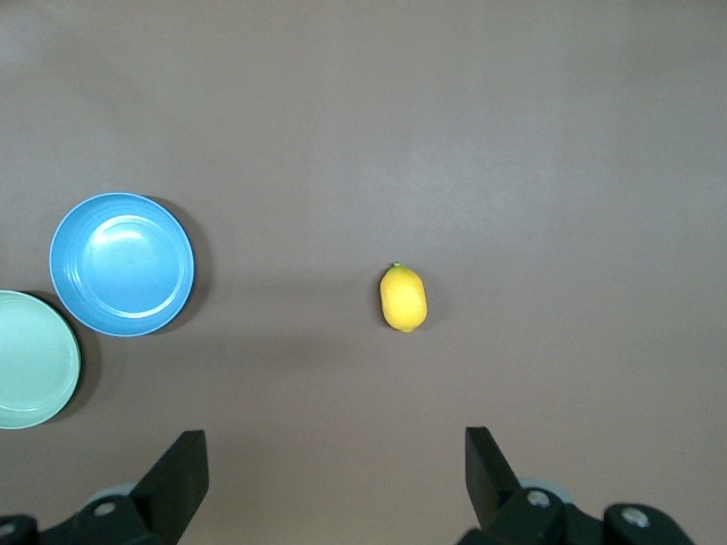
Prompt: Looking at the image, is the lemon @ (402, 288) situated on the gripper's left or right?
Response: right

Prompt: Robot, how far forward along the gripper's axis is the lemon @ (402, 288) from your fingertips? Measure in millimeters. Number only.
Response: 403

